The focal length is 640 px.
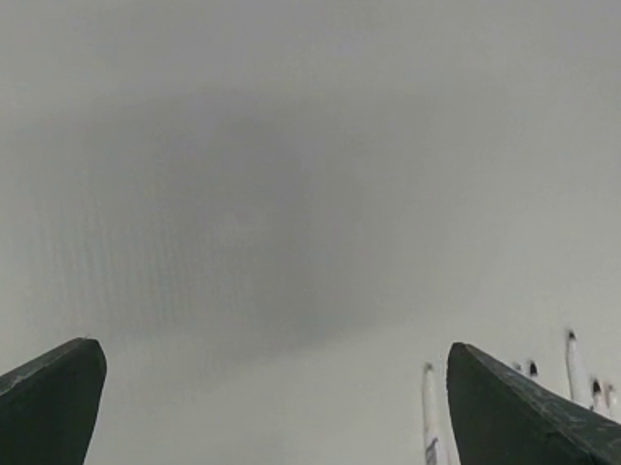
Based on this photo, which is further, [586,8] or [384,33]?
[586,8]

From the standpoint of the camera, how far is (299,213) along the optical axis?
0.976 feet

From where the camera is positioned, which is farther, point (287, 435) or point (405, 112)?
point (405, 112)

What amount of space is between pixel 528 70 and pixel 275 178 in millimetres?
159

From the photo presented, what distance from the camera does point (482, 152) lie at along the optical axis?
33.4 centimetres

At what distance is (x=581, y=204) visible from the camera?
34.2 centimetres

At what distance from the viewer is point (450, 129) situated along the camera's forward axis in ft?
1.09

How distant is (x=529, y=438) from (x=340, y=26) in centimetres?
27.1

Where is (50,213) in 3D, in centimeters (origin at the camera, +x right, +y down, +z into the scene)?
(-11.0, -0.8, 26.7)

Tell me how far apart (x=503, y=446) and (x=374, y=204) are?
0.684 feet

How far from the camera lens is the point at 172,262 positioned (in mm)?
275

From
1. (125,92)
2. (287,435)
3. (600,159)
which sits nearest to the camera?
(287,435)

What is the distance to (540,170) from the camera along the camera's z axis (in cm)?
34.1

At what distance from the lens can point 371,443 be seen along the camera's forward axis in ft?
0.91

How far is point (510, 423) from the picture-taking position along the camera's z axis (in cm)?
10.4

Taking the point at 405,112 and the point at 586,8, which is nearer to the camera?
the point at 405,112

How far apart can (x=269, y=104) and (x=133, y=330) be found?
0.408 feet

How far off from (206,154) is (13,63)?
3.61 inches

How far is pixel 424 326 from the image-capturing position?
0.30m

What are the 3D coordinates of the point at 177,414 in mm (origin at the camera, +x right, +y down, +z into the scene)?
(-56, 76, 259)

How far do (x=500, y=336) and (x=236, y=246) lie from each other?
0.14m

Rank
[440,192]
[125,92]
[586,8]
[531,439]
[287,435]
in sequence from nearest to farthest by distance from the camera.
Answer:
[531,439] → [287,435] → [125,92] → [440,192] → [586,8]

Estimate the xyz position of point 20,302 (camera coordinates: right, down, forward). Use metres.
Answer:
(-0.119, 0.029, 0.254)
